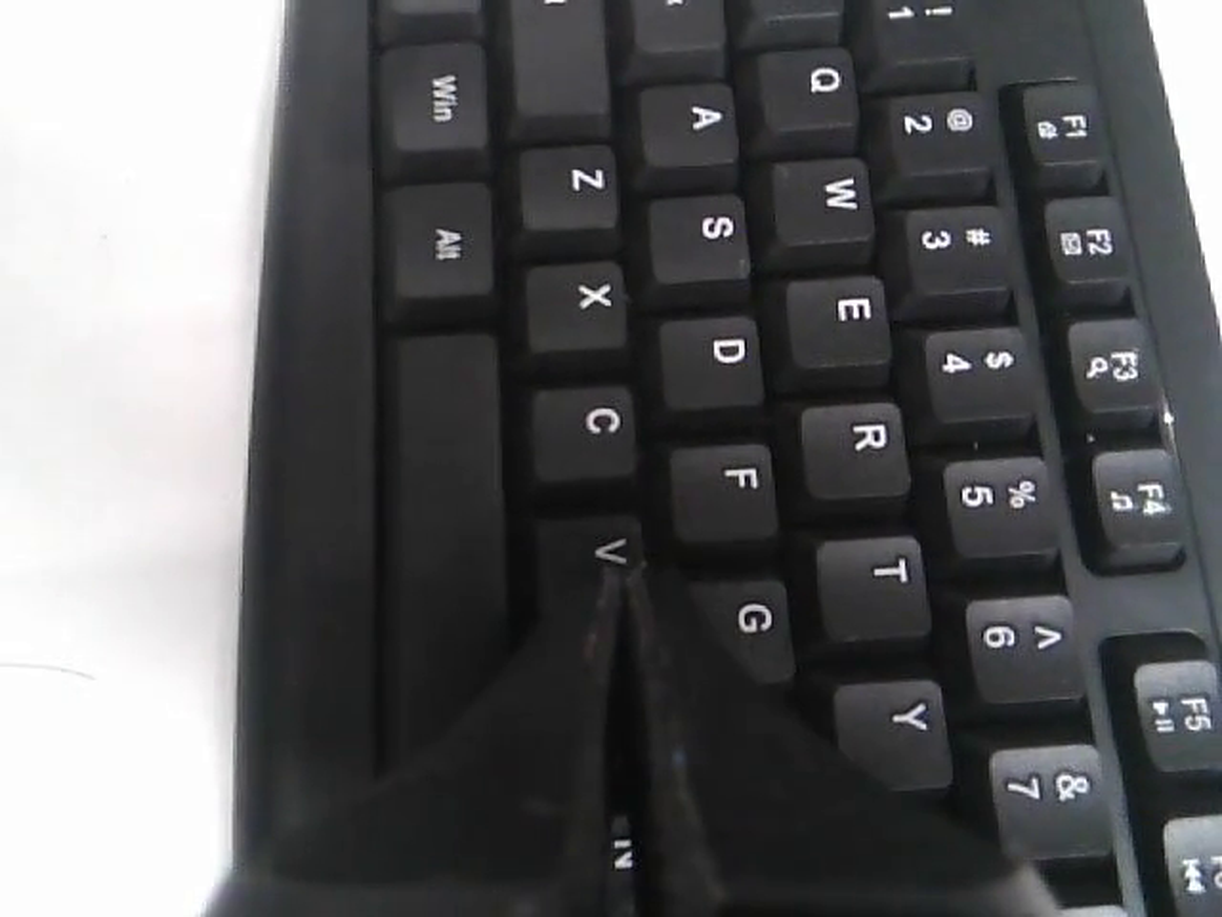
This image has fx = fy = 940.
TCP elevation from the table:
0.9 inches
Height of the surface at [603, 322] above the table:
0.7 inches
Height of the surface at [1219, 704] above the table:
0.7 inches
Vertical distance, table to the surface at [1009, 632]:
0.7 inches
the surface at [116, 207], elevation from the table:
0.0 inches
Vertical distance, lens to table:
5.8 inches
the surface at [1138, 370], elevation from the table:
0.7 inches
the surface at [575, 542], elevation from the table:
0.7 inches
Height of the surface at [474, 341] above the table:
0.7 inches
